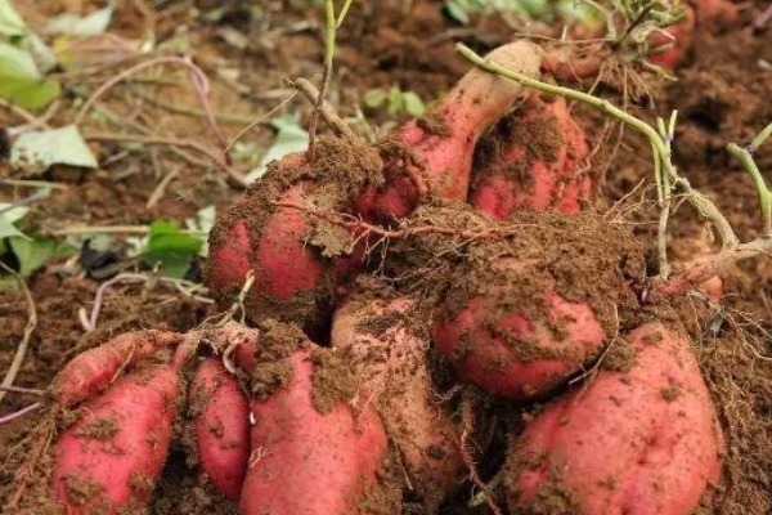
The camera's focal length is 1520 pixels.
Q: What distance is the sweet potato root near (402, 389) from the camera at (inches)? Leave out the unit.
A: 32.5
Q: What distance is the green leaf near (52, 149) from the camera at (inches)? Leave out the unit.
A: 46.0
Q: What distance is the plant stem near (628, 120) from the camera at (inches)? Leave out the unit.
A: 33.5
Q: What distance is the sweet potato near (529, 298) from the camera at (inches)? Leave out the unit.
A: 30.4
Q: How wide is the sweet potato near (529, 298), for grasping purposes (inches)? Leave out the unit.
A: 3.8
